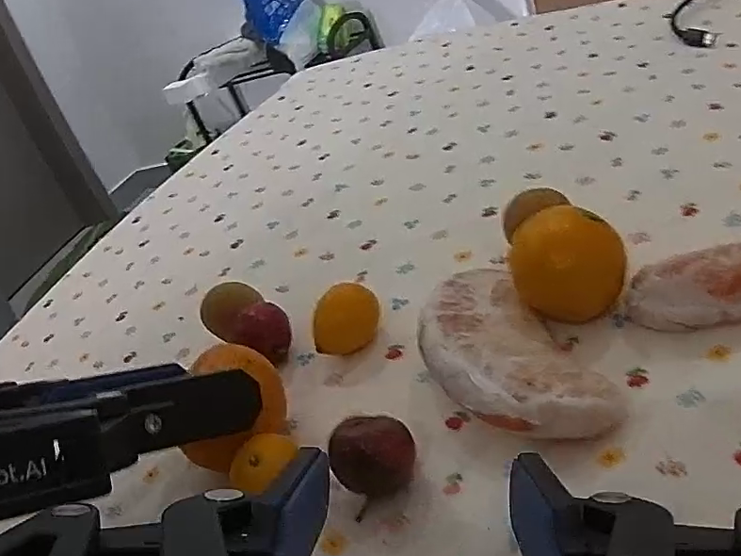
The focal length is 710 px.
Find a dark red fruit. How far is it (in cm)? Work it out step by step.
Pixel: (371, 452)
Edge pixels: (352, 417), (396, 497)
Apparent span = sqrt((396 - 352)**2 + (497 - 417)**2) = 91 px
Real span ~ 2.6 cm
Depth = focal length * real span / apparent span = 710 * 2.6 / 91 = 20.3 cm
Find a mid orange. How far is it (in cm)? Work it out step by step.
Pixel: (567, 261)
Edge pixels: (507, 255), (626, 272)
Apparent span = sqrt((626 - 507)**2 + (272 - 255)**2) = 120 px
Real span ~ 3.9 cm
Depth = focal length * real span / apparent span = 710 * 3.9 / 120 = 23.1 cm
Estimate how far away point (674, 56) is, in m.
0.378
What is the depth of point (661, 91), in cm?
34.1
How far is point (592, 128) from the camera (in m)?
0.335
